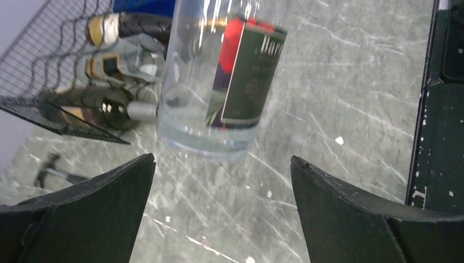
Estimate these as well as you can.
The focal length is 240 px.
Q1. To crop the dark bottle located at (103, 106) out of the photo while keeping the hammer located at (47, 169), which edge should you trim from: bottom or top?
A1. Top.

Q2. From the camera's view, to sweep the dark bottle located at (103, 106) away from the gripper, do you sweep to the right?
A2. No.

Q3. If the gripper ignored the item closer to the image's bottom edge, which of the dark bottle located at (103, 106) or the hammer located at (47, 169) would it pick?
A3. The dark bottle.

Q4. Would at least one of these be false in the camera view: 'the dark bottle located at (103, 106) is right of the gripper', 'the gripper is left of the dark bottle located at (103, 106)'?
A4. Yes.

